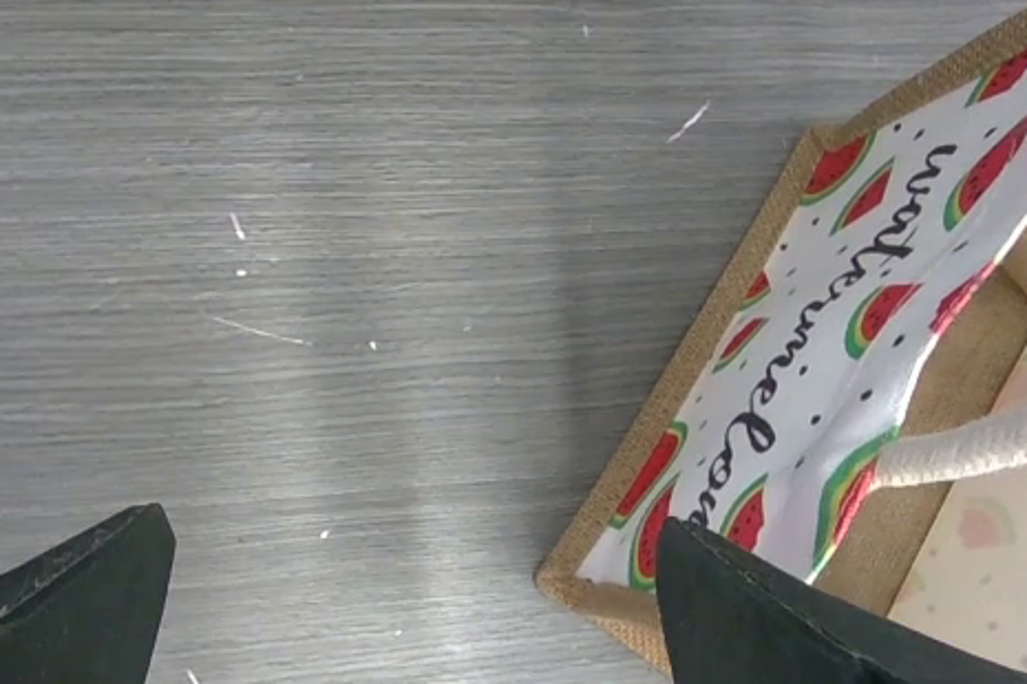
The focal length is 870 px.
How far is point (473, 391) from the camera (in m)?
0.33
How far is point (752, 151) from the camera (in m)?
0.35
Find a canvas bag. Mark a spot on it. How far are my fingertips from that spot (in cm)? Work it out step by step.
Where the fingertips would meet: pixel (411, 530), depth ≈ 14.9 cm
Canvas bag: pixel (922, 228), depth ≈ 24.4 cm
Forward = object depth − fingertip depth = 24.4 − 14.9 = 9.5 cm
Right of the fingertips ≈ 14.5 cm
Down from the fingertips ≈ -7.5 cm
Distance = √(forward² + right² + down²) = √(9.5² + 14.5² + (-7.5)²) = 18.9 cm
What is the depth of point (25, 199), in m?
0.31
